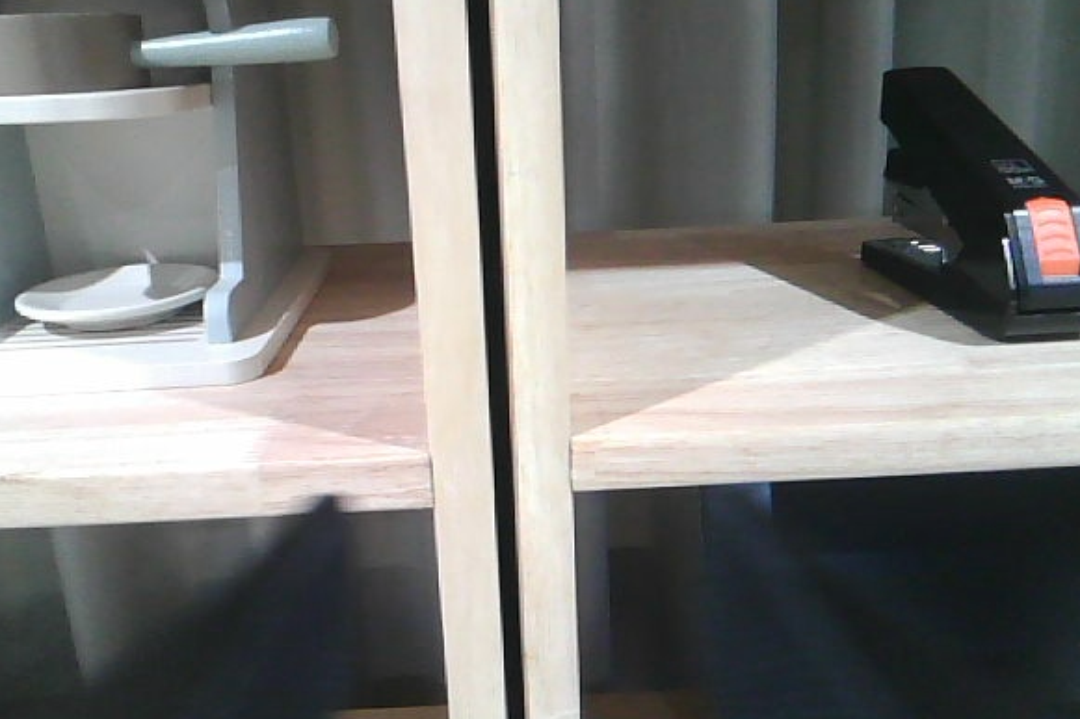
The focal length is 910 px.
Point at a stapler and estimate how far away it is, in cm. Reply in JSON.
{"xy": [991, 227], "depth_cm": 33.8}
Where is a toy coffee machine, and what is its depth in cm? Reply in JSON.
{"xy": [123, 143], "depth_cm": 42.2}
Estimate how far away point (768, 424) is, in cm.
27.3
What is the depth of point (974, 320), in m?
0.342
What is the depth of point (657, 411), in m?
0.283
